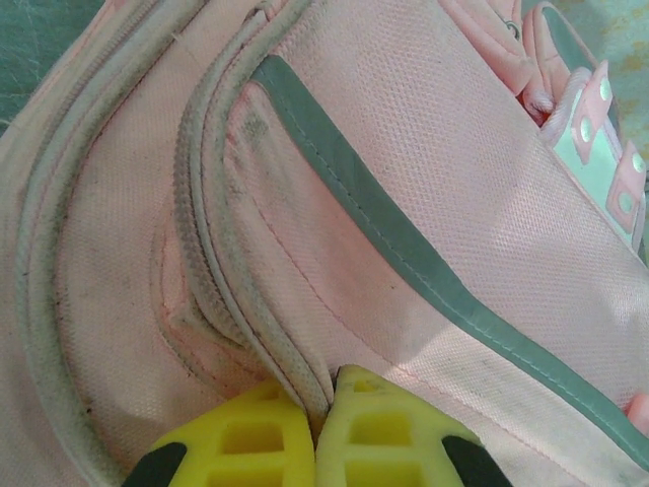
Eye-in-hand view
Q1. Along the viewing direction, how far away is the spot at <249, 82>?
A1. 8.6 centimeters.

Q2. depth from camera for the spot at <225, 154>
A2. 8.1 centimeters.

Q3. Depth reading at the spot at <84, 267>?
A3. 8.6 centimeters.

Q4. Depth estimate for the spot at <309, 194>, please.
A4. 9.3 centimeters.

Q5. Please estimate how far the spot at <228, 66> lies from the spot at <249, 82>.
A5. 0.5 centimeters.

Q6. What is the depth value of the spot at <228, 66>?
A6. 8.5 centimeters.

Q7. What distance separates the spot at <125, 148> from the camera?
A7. 9.1 centimeters.

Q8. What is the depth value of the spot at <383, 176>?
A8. 10.4 centimeters.

